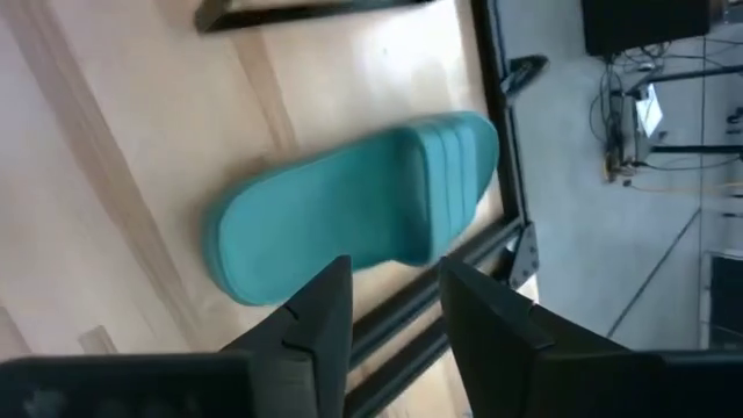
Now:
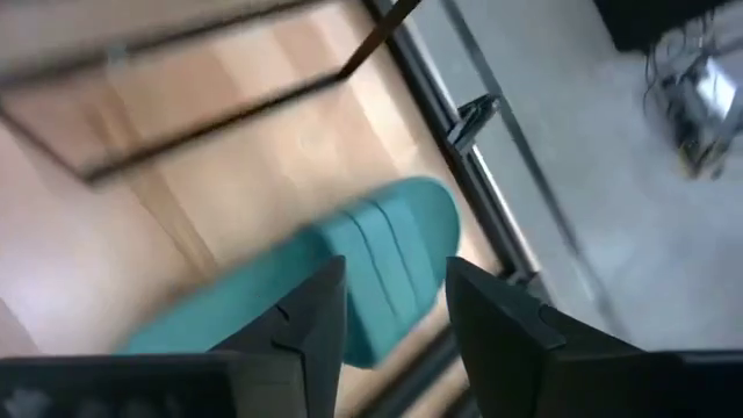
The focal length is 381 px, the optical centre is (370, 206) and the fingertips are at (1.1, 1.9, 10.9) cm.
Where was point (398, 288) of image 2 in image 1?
[454, 201]
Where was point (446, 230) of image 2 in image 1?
[488, 166]
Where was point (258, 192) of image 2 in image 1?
[341, 90]
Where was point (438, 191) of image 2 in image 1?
[490, 131]
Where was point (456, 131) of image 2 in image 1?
[507, 82]
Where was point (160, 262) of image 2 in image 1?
[252, 134]
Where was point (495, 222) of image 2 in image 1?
[514, 172]
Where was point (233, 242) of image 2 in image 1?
[316, 131]
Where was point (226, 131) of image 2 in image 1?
[326, 18]
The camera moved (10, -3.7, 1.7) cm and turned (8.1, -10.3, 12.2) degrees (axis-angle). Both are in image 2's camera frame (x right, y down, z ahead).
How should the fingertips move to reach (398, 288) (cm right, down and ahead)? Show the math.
In image 1: (454, 201)
Lens distortion: small
Without the rotation = (454, 201) rotated by (-8.1, 10.3, -12.2) degrees = (533, 230)
Disparity in x = 533 − 398 = 135 px
Pixels from centre = 533 − 370 = 163 px
Depth = (focal length × move right − pixels from centre × move ahead) ÷ disparity = (381 × 10 − 163 × 1.7) ÷ 135 = (3810 − 277.1) ÷ 135 = 3532.9 ÷ 135 = 26.2 cm
Right of the camera = (x − centre x) × depth ÷ focal length = (398 − 370) × 26.2 ÷ 381 = 1.9 cm
Down from the camera = (y − centre y) × depth ÷ focal length = (288 − 206) × 26.2 ÷ 381 = 5.6 cm
Offset = (right, down, depth) − fingertips = (1.9, 5.6, 26.2) − (1.1, 1.9, 10.9) = (0.8, 3.7, 15.3) cm
Is that point where the fingertips would close? no
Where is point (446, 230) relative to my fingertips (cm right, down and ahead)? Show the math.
In image 1: (488, 166)
Lens distortion: small
Without the rotation = (488, 166) rotated by (-8.1, 10.3, -12.2) degrees = (560, 186)
Disparity in x = 560 − 446 = 114 px
Pixels from centre = 560 − 370 = 190 px
Depth = (focal length × move right − pixels from centre × move ahead) ÷ disparity = (381 × 10 − 190 × 1.7) ÷ 114 = (3810 − 323) ÷ 114 = 3487 ÷ 114 = 30.6 cm
Right of the camera = (x − centre x) × depth ÷ focal length = (446 − 370) × 30.6 ÷ 381 = 6.1 cm
Down from the camera = (y − centre y) × depth ÷ focal length = (230 − 206) × 30.6 ÷ 381 = 1.9 cm
Offset = (right, down, depth) − fingertips = (6.1, 1.9, 30.6) − (1.1, 1.9, 10.9) = (5.0, 0.0, 19.7) cm
Is that point where the fingertips would close? no
